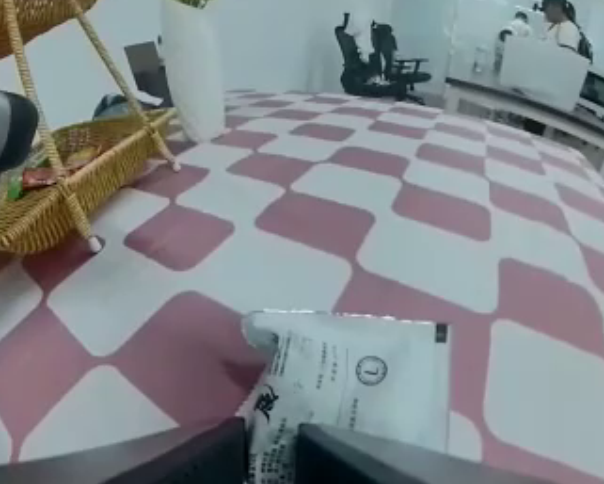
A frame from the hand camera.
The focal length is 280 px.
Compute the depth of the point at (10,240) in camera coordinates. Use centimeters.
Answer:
12.5 cm
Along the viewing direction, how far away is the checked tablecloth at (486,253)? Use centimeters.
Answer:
18.7 cm
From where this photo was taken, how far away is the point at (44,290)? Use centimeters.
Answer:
15.9 cm
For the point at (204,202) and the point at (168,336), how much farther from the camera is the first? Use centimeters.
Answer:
11.0 cm
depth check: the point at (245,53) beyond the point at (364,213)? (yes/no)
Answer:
yes
